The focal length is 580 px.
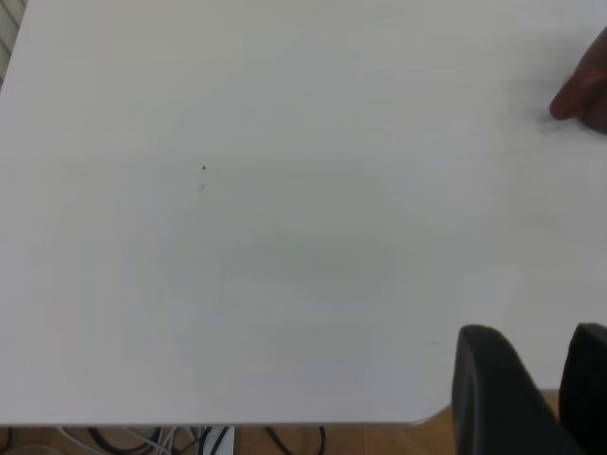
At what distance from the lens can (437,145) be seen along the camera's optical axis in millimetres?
559

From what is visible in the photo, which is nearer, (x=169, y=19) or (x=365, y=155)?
(x=365, y=155)

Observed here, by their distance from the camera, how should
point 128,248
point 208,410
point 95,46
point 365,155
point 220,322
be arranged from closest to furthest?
point 208,410 → point 220,322 → point 128,248 → point 365,155 → point 95,46

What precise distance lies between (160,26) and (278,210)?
0.268 m

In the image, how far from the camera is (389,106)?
58.1cm

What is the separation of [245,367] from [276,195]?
16.1cm

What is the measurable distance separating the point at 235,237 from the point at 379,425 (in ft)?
0.662

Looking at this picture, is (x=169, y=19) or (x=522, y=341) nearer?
(x=522, y=341)

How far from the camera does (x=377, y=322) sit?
48.3 centimetres

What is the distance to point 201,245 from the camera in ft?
1.705

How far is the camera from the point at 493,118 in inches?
22.49

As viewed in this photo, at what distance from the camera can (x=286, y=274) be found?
0.505m

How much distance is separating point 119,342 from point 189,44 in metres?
0.328

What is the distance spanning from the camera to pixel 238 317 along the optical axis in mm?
489

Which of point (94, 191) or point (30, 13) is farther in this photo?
point (30, 13)

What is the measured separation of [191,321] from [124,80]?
0.278m

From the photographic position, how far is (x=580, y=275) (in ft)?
1.625

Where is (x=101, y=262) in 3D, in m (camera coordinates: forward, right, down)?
(0.516, -0.184, 0.024)

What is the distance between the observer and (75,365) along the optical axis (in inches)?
18.75

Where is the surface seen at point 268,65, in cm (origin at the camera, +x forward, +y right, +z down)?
(61.0, -4.3, -17.7)

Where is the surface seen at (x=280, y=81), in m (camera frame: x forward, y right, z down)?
(0.600, -0.031, -0.157)

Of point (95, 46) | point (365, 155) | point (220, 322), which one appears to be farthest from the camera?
point (95, 46)

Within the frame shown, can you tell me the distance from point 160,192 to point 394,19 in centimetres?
31.3
